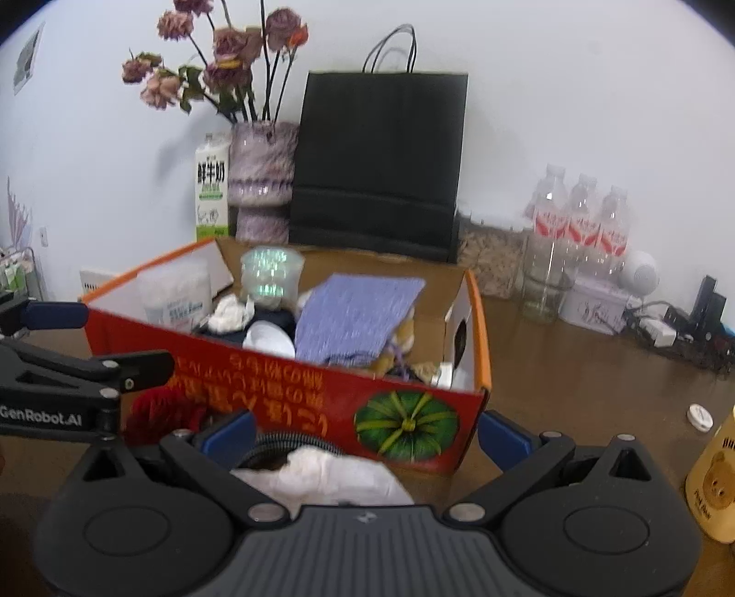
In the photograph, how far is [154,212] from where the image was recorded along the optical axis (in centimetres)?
73.0

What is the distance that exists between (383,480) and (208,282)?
226 millimetres

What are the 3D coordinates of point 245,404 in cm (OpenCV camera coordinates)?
(-8.0, 4.8, 20.9)

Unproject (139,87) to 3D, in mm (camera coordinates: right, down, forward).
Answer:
(-616, -656, 578)

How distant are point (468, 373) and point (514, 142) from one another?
18.54 inches

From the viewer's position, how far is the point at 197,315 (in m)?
0.277

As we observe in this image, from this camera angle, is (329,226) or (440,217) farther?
(329,226)

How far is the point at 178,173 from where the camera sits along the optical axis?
2.177 feet

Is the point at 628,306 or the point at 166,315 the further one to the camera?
the point at 628,306

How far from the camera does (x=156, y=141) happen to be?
640 mm

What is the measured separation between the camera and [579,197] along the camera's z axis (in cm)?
45.6

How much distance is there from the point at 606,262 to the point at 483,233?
234mm

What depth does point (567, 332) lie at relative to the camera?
16.44 inches

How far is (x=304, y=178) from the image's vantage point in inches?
19.31

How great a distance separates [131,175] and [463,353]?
963mm

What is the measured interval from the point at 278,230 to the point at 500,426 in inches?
21.21

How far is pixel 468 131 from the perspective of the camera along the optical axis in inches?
19.17

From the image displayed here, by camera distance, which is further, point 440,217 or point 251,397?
point 440,217

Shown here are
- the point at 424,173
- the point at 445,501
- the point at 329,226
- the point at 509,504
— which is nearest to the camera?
the point at 509,504

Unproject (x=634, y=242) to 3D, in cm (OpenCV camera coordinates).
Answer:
(49.0, -16.5, 47.2)

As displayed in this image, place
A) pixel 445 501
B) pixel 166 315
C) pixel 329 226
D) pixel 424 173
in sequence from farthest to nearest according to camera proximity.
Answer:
pixel 329 226 → pixel 424 173 → pixel 166 315 → pixel 445 501

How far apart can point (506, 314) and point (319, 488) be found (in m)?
0.374

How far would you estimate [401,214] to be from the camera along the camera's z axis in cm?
47.3
